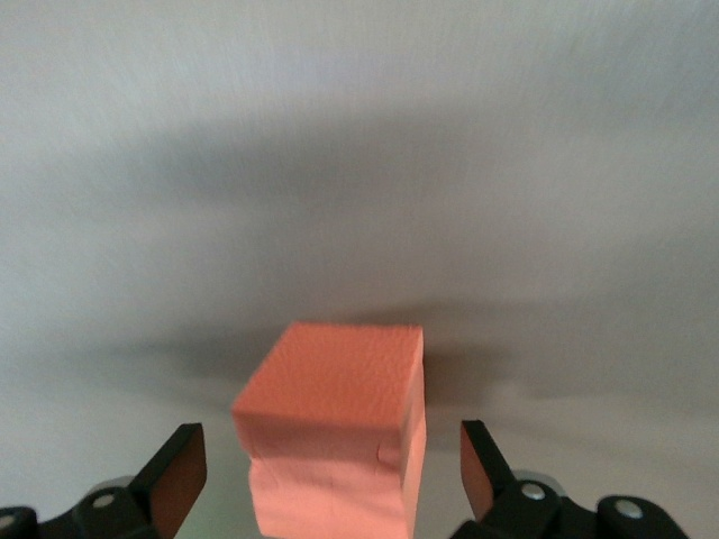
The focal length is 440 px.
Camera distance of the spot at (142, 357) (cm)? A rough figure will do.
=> 23
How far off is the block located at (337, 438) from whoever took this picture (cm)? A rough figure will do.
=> 14
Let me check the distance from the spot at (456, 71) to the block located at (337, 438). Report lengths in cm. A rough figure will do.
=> 13
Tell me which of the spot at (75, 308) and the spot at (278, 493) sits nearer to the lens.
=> spot at (278, 493)
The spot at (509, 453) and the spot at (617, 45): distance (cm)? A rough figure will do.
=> 17
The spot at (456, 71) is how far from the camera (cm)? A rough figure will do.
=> 14
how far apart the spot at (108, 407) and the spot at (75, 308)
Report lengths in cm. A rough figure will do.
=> 7
